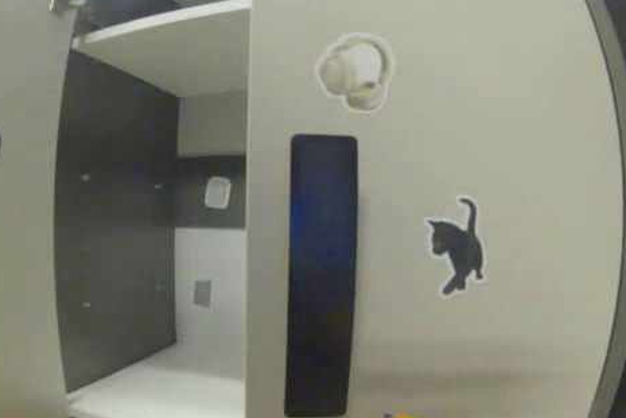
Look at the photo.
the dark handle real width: 37 mm.
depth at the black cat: 230 mm.
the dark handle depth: 232 mm.
